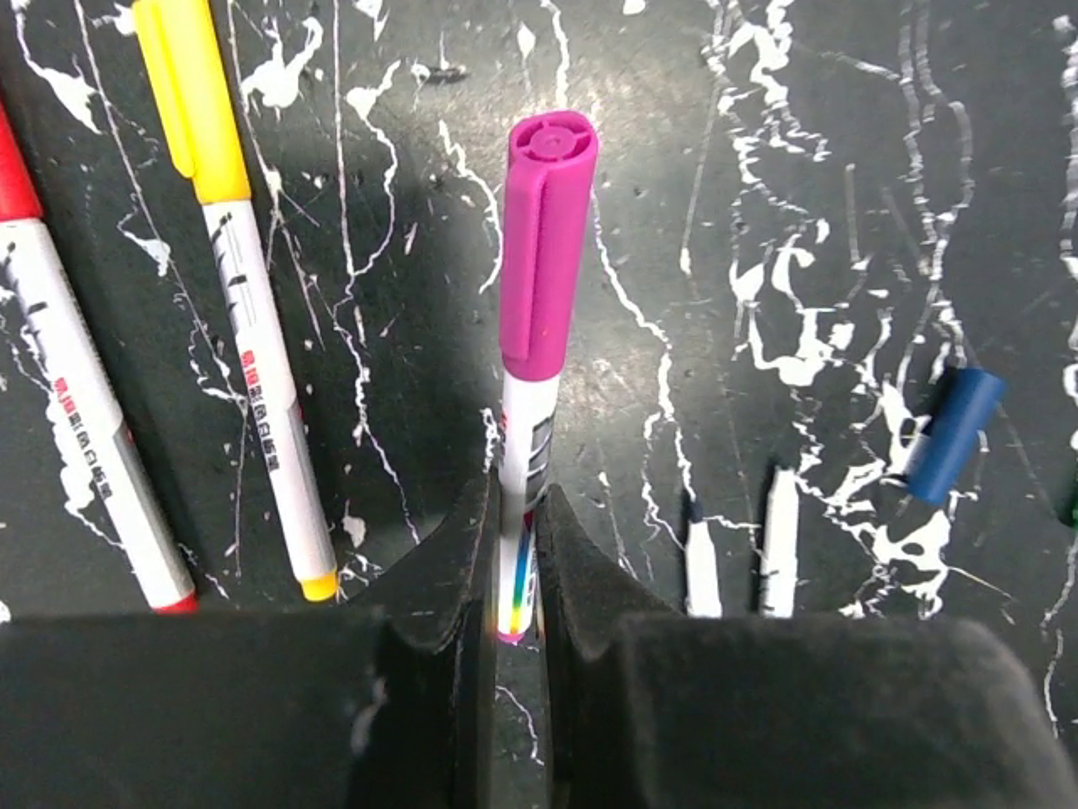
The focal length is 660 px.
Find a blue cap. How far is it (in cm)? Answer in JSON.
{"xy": [974, 395], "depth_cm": 19.1}
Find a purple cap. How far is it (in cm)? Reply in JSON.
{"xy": [551, 144], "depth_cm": 8.8}
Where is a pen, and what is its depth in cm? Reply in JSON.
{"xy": [177, 41], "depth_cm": 13.0}
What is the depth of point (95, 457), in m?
0.15
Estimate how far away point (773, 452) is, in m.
0.19
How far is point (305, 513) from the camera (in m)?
0.16
